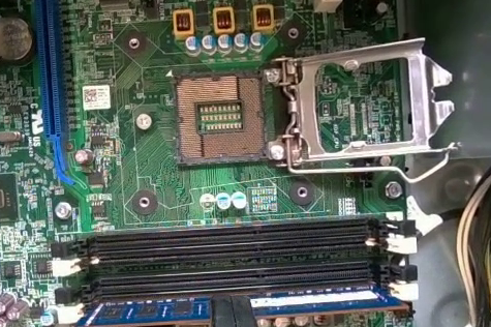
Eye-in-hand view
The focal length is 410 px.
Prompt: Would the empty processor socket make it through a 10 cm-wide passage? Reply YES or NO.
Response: YES.

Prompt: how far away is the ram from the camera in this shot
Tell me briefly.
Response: Roughly 17.7 cm from the viewpoint.

